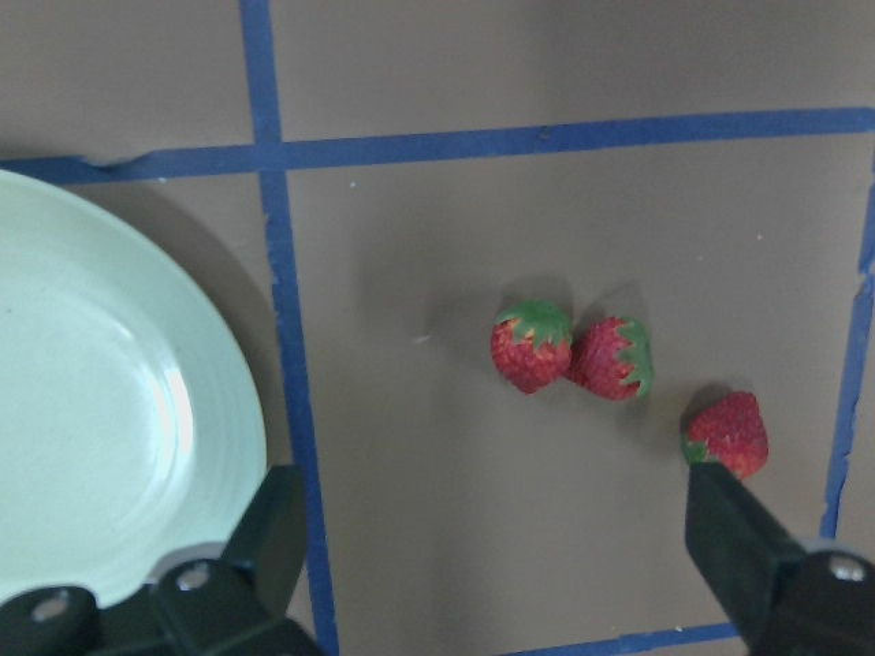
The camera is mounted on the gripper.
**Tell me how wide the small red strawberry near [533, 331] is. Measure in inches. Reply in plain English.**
Edge to edge, the small red strawberry near [533, 331] spans 1.1 inches.

